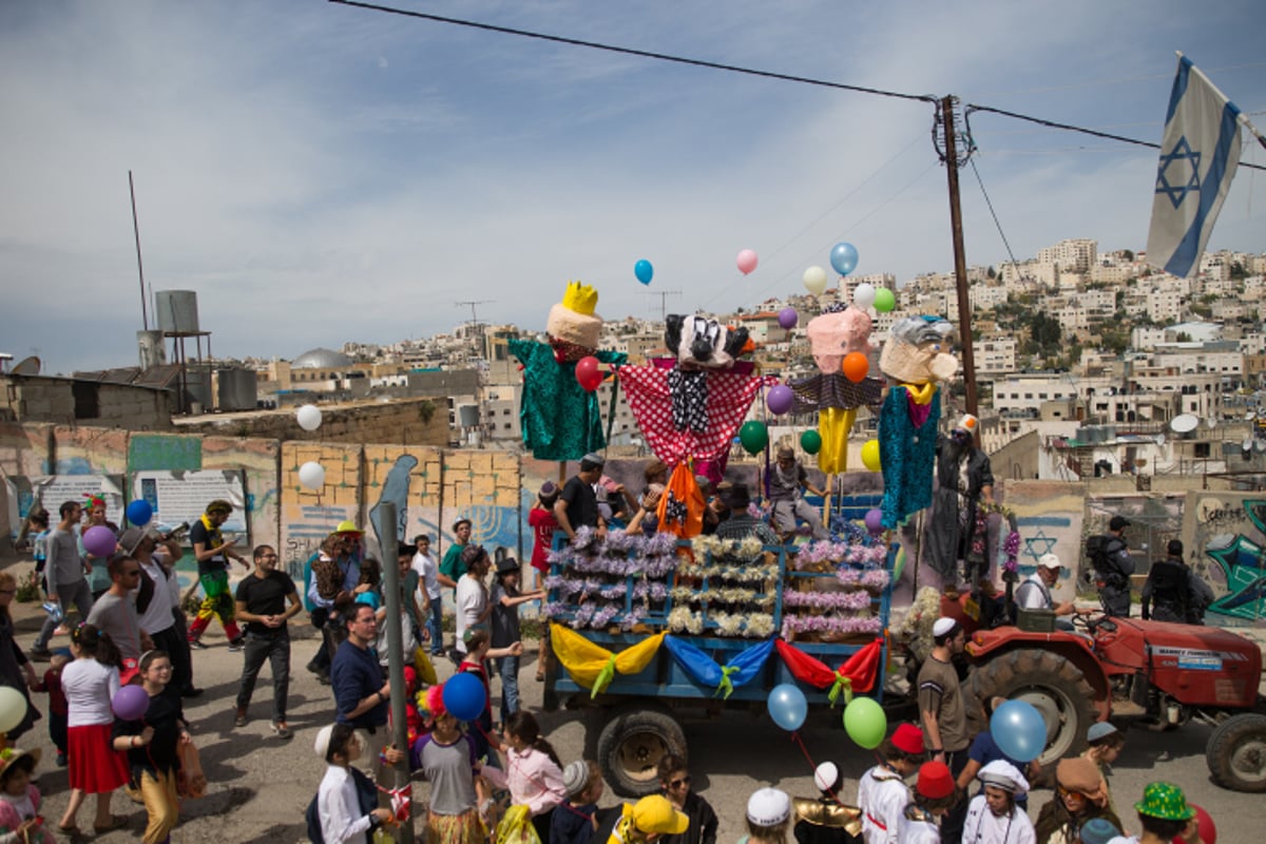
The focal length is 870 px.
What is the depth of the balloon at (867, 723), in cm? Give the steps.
Edge pixels: (864, 696), (864, 749)
Actual size ~ 34.2 cm
Size in pixels = 749 - 696 = 53 px
Distance from the camera = focal length * actual size / size in pixels = 870 * 34.2 / 53 = 561.4 cm
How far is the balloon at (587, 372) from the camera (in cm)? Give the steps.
Edge pixels: (589, 355), (589, 392)
Actual size ~ 34.2 cm
Size in pixels = 392 - 355 = 37 px
Distance from the camera = focal length * actual size / size in pixels = 870 * 34.2 / 37 = 804.2 cm
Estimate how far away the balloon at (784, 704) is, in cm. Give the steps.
Edge pixels: (787, 683), (787, 731)
Actual size ~ 33.5 cm
Size in pixels = 731 - 683 = 48 px
Distance from the camera = focal length * actual size / size in pixels = 870 * 33.5 / 48 = 607.2 cm
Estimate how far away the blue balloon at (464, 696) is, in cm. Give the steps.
Edge pixels: (464, 671), (464, 721)
Actual size ~ 28.2 cm
Size in pixels = 721 - 671 = 50 px
Distance from the camera = focal length * actual size / size in pixels = 870 * 28.2 / 50 = 490.7 cm
